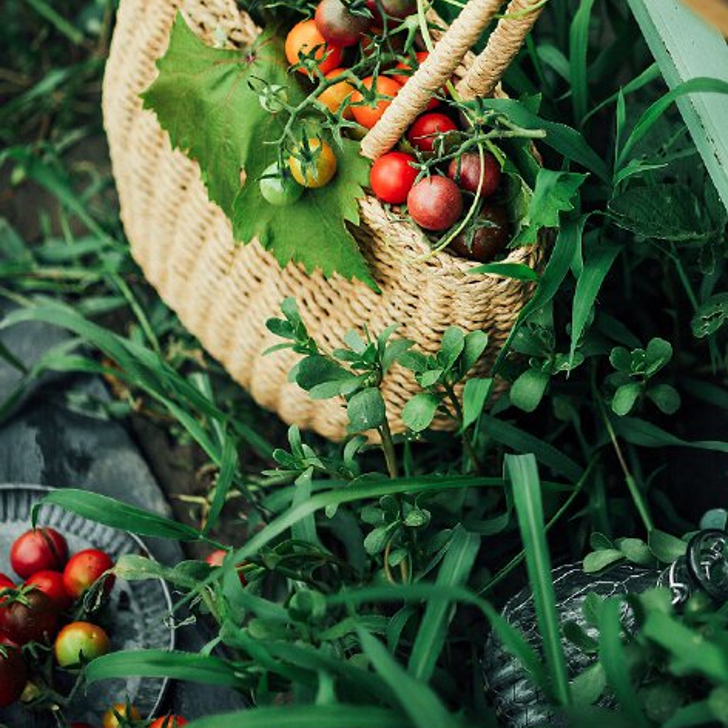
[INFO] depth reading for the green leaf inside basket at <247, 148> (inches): 36.1
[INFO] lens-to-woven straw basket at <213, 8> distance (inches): 37.9
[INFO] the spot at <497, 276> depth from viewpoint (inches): 35.3
